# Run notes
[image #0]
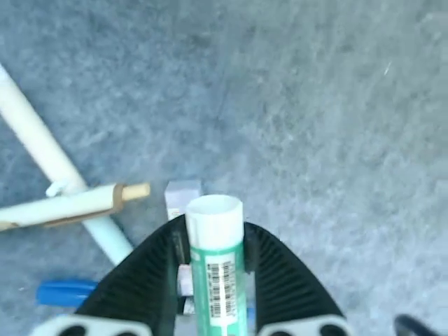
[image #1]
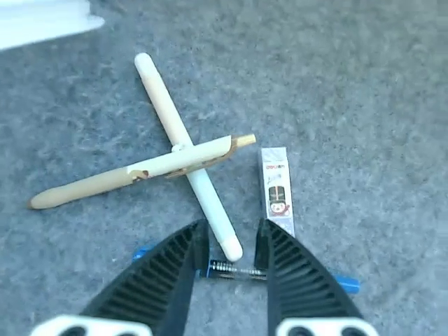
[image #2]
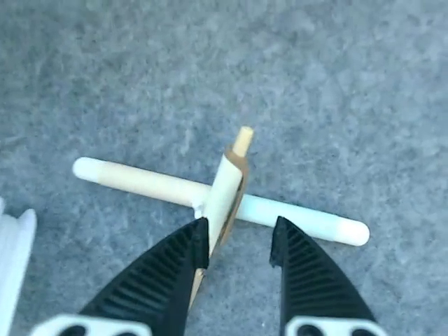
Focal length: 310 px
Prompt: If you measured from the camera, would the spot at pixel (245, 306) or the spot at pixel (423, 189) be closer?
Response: The spot at pixel (423, 189).

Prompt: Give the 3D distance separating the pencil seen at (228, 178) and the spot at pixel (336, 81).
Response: 6.1 cm.

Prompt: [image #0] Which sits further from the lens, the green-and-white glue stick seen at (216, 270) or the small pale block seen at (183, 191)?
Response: The small pale block.

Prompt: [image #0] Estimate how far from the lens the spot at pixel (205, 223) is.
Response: 10.8 cm.

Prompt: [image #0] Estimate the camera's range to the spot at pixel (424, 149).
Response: 15.4 cm.

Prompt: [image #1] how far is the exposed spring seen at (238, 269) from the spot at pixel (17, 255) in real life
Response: 13.4 cm.

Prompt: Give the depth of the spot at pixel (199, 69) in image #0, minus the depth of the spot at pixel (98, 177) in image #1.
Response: -4.9 cm.

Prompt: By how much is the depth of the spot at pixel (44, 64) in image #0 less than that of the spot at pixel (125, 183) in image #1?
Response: 4.8 cm.

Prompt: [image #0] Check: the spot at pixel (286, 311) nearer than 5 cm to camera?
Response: No.

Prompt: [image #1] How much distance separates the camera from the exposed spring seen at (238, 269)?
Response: 19.9 cm.

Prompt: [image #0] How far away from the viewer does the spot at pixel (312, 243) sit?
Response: 17.1 cm.

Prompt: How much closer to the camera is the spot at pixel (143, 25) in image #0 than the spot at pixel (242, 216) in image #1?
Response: 6.9 cm.

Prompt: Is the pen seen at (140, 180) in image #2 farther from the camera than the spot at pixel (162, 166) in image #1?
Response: No.

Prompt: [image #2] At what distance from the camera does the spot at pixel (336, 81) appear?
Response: 13.2 cm.

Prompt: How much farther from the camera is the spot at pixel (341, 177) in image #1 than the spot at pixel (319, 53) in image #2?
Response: 8.1 cm.

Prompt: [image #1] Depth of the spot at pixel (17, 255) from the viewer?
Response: 19.1 cm.

